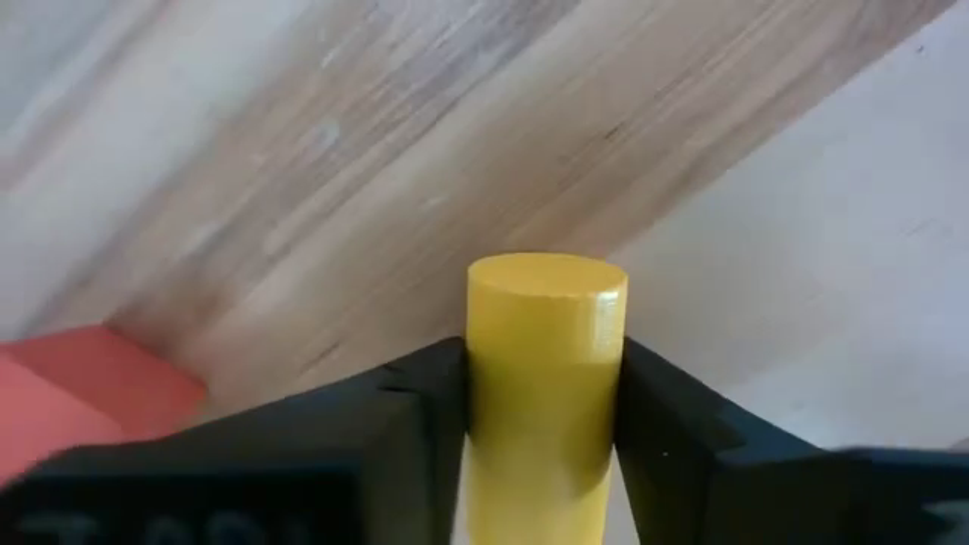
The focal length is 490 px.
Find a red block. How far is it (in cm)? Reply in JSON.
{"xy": [77, 385], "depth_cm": 9.9}
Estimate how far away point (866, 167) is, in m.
0.10
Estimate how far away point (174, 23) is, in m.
0.10
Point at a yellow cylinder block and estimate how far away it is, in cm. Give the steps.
Position in the image: (542, 356)
Endpoints: (471, 398), (615, 398)
Span in the image = 615 − 471 = 144 px
Physical span ≈ 2.7 cm
Depth = focal length × physical span ÷ span in the image = 490 × 2.7 ÷ 144 = 9.2 cm
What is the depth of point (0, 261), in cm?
11.4
